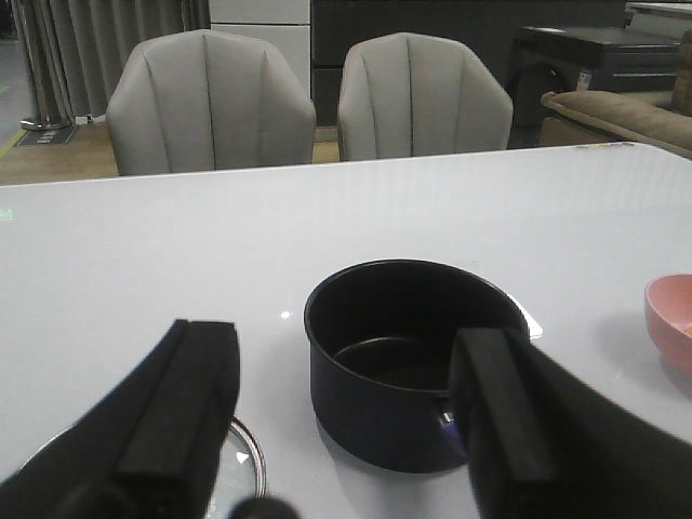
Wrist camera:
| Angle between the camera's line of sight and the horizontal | 30° |
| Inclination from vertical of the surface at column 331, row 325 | 0° |
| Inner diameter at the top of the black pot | 15 centimeters |
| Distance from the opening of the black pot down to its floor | 9 centimeters |
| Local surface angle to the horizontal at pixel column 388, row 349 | 6° |
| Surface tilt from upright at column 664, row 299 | 42° |
